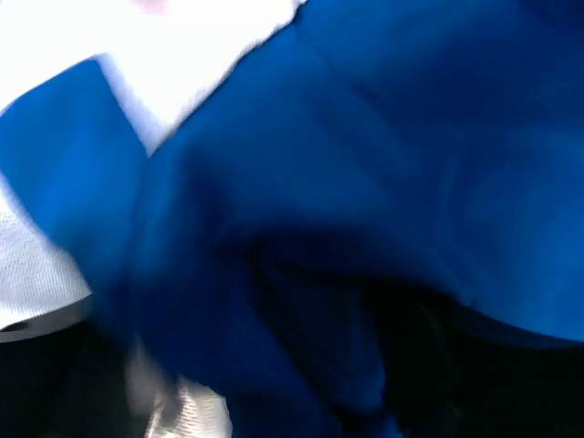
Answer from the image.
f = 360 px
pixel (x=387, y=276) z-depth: 12.1 cm
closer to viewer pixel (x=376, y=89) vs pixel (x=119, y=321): pixel (x=119, y=321)
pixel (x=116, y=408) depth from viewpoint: 9.2 cm
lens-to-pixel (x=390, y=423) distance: 12.1 cm
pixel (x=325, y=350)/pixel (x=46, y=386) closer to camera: pixel (x=46, y=386)
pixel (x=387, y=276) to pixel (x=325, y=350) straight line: 3.3 cm
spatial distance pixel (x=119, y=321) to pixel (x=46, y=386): 2.7 cm
